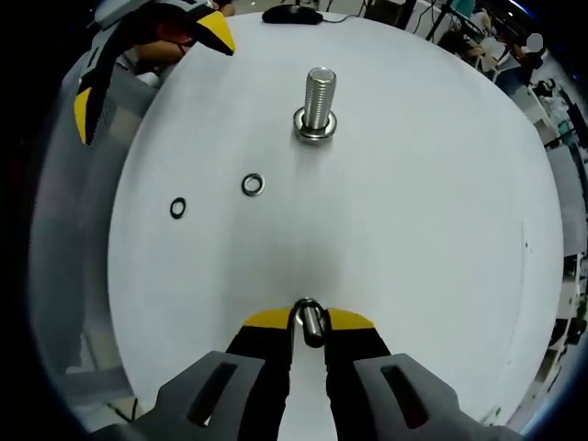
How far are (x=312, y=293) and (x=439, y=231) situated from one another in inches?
4.93

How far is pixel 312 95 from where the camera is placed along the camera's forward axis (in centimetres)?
10.6

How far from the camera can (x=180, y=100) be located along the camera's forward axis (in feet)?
0.543

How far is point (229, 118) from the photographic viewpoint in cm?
15.9

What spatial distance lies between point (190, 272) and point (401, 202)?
0.183 metres

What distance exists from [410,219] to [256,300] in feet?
0.456

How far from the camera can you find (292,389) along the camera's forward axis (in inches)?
4.76

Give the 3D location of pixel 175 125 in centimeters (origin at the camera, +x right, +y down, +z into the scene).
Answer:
(-13.6, -10.8, 15.9)

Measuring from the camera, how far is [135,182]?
0.148m

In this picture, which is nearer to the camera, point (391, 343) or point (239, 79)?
point (391, 343)

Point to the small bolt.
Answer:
(310, 322)

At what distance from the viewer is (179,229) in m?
0.142

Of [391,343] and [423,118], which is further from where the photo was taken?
[423,118]

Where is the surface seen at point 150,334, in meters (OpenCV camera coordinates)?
(-0.146, 0.107, 0.124)

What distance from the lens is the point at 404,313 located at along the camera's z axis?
133mm

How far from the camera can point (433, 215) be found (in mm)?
147

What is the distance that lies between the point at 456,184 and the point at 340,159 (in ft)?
0.427
